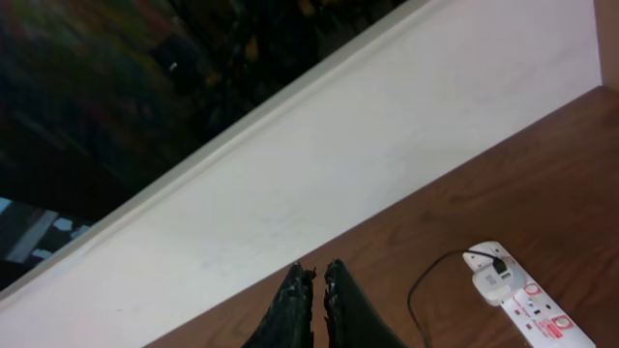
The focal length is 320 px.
**How wide is the white adapter near (497, 278) where the fingers would close on it?**
7.2 centimeters

